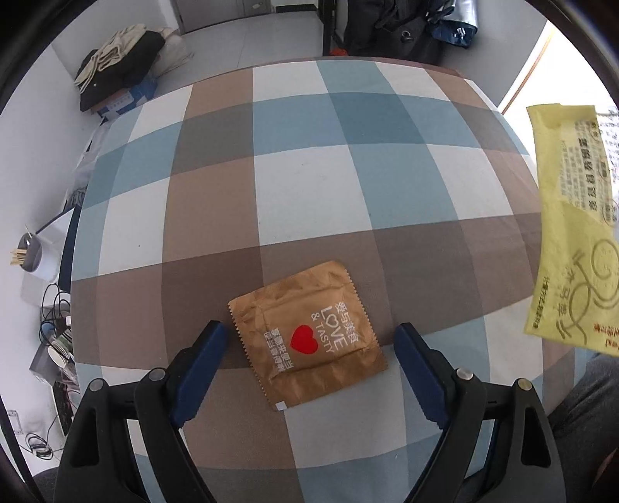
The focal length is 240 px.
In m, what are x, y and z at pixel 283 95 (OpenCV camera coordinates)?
(-0.021, -0.139, 0.161)

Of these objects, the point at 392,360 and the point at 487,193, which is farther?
the point at 487,193

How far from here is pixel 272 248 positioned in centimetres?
12.7

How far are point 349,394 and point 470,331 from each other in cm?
8.0

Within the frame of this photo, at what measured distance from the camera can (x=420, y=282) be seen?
0.400ft

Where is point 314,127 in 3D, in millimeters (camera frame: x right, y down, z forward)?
(4, -97, 150)

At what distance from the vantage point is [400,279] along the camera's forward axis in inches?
4.82

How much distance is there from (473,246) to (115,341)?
23.9 cm

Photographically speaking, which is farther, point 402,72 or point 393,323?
point 402,72

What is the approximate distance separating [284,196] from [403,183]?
76 millimetres

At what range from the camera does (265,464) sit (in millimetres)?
95

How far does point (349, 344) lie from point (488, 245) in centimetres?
11.5

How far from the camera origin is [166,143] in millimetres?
150

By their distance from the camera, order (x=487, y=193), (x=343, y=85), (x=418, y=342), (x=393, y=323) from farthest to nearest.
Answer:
(x=343, y=85)
(x=487, y=193)
(x=393, y=323)
(x=418, y=342)

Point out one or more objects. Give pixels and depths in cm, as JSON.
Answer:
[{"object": "brown foil sachet", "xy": [308, 335], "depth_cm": 11.1}, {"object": "checked tablecloth", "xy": [310, 186], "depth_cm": 13.7}]

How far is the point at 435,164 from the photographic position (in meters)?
0.142

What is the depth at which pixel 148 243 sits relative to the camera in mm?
128

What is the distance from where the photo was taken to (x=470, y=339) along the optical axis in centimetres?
11.3
